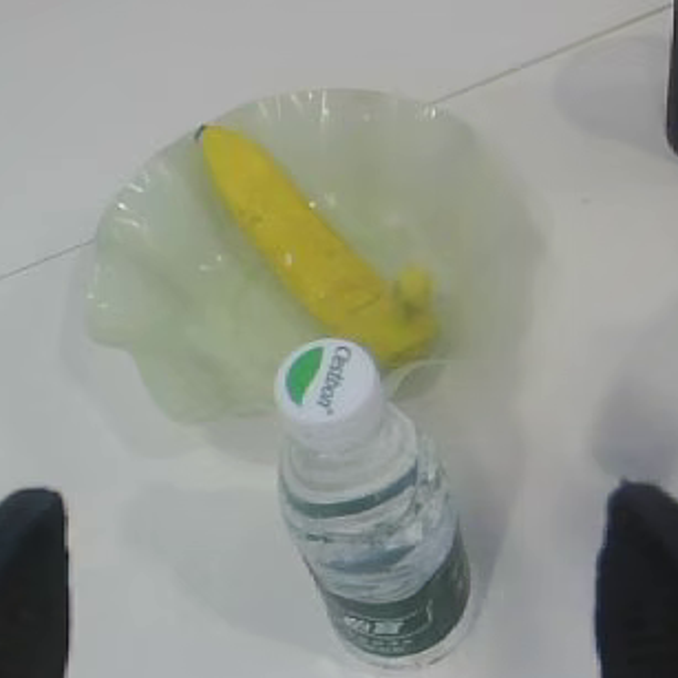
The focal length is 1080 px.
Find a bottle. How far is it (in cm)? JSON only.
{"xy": [365, 502], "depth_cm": 34.6}
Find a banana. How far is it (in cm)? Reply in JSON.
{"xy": [380, 314], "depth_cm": 48.9}
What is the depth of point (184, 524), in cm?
50.7
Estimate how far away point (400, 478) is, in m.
0.35
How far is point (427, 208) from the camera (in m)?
0.57
